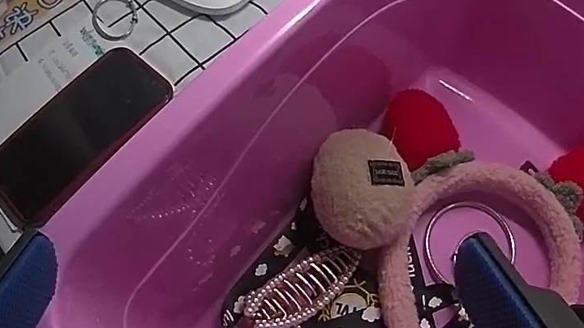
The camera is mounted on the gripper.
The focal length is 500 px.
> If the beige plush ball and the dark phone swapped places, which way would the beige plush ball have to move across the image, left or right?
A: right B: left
B
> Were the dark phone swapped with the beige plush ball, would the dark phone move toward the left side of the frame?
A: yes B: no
B
